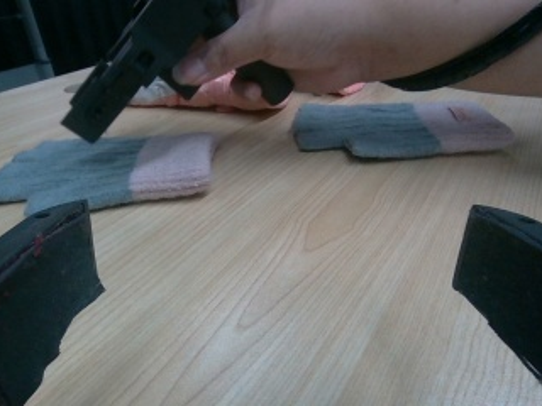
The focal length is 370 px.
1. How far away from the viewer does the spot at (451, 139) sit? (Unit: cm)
approx. 27.6 cm
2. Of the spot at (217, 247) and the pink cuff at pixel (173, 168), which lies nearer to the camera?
the spot at (217, 247)
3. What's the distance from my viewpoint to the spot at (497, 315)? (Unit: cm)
approx. 8.4 cm
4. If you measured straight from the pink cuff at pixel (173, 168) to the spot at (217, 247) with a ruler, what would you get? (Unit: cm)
approx. 7.1 cm
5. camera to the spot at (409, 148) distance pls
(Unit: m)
approx. 0.274 m
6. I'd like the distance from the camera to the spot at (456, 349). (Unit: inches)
approx. 5.9 in
